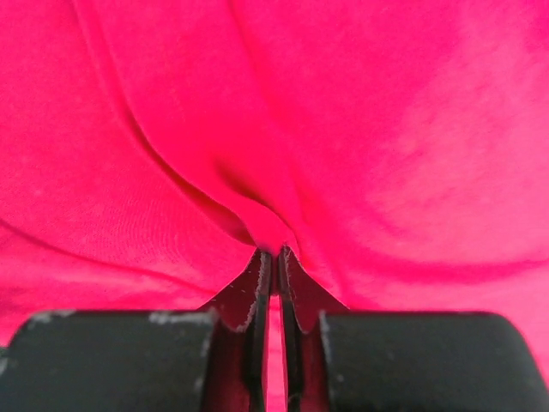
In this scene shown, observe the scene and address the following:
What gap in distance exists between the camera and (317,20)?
0.13m

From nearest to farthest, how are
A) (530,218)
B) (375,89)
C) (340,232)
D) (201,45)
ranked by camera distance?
1. (201,45)
2. (375,89)
3. (340,232)
4. (530,218)

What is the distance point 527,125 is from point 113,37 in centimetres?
20.3

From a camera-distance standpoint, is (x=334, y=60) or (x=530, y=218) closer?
(x=334, y=60)

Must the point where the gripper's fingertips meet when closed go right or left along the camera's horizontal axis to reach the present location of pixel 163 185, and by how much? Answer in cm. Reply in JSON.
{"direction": "left", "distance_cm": 4.7}

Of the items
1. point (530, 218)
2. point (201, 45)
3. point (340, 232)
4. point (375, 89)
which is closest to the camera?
point (201, 45)

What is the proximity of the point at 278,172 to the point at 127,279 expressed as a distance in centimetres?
8.4

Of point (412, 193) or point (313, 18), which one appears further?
point (412, 193)

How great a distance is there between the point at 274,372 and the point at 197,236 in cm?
9.2

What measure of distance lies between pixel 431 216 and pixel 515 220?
62 mm

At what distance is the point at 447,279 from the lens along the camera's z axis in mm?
206

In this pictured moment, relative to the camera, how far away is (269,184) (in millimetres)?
151

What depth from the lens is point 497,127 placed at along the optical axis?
0.573ft

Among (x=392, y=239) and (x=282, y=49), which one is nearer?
(x=282, y=49)

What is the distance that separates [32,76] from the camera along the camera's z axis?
0.12 m

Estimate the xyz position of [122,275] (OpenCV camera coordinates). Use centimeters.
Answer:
(-7.1, 3.0, 15.2)

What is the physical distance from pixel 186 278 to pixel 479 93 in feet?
0.55

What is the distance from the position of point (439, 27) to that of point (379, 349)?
0.525ft

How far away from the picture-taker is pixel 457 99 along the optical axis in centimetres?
16.3

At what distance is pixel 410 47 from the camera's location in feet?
0.48

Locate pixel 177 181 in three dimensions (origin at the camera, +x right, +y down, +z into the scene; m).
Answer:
(-0.042, -0.012, 0.141)

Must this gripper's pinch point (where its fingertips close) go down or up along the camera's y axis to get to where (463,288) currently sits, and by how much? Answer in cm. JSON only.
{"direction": "down", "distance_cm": 3.1}

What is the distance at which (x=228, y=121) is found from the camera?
13.9cm

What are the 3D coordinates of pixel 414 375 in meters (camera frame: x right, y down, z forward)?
(0.012, 0.015, 0.030)

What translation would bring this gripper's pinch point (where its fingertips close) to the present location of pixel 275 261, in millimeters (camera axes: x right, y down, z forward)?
(1, 4, 4)

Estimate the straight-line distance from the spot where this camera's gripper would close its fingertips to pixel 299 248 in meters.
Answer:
0.02

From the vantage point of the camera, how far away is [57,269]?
0.14 metres
